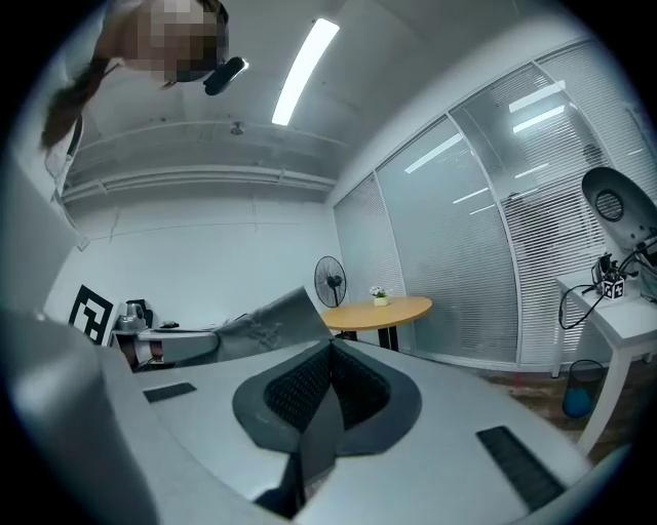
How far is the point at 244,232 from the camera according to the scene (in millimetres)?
2193

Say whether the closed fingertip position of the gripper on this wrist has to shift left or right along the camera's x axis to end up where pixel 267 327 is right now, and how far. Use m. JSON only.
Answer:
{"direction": "left", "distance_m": 0.083}

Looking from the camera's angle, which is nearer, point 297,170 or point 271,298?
point 271,298

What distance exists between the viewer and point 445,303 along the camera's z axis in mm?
1274

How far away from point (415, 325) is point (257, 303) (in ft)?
6.941

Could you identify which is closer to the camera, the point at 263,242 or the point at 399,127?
the point at 399,127

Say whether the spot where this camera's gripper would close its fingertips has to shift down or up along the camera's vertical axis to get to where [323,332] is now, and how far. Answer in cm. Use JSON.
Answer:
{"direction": "down", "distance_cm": 5.6}

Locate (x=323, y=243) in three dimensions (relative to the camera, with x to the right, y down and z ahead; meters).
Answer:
(-0.143, -0.354, 2.807)

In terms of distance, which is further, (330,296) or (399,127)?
(330,296)

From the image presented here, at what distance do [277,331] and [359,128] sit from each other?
2885mm

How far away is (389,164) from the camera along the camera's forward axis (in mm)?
1673

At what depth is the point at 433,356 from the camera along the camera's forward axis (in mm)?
1341

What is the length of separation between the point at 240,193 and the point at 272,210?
0.628 meters

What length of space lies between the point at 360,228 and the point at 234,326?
2.214m

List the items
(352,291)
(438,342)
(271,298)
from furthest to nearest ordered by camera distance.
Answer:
(352,291) > (271,298) > (438,342)

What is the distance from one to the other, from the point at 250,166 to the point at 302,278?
1.889 metres

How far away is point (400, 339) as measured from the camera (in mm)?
1749

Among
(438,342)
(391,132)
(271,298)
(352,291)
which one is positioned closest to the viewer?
(438,342)

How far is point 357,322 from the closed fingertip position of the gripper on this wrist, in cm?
95.2

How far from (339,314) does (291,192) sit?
2.408 meters

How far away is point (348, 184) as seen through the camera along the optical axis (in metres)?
2.373

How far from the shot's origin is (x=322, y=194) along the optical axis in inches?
120.03

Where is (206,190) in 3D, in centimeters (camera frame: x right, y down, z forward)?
(-202.6, -118.2, 196.8)

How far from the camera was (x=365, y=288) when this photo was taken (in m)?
2.240

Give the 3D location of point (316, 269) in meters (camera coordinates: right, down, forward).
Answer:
(-0.230, 0.098, 2.361)

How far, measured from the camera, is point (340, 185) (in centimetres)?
255.5

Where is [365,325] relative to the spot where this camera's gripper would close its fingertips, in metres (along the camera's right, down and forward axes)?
(0.213, 0.324, 0.770)
